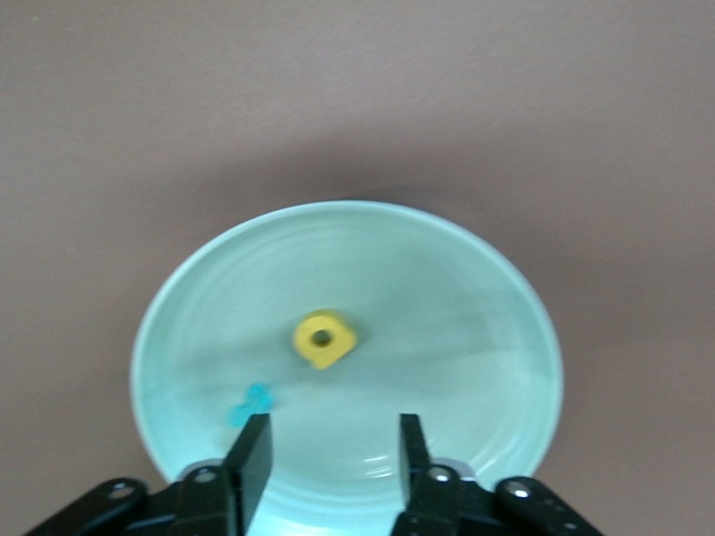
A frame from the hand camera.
**How long would a straight line from pixel (494, 231) to pixel (687, 354) be, in cm? Roughly is fine. Number only.**
12

**what is distance of pixel (27, 308) to the camera
[cm] Roughly is fine. Number only.**
21

**Estimate the distance between the camera and pixel (697, 447). [cm] Roughly is fine. Number only.**
24

**How far back from the lens is pixel (164, 103), in cm? Roughly is fine. Number only.**
18

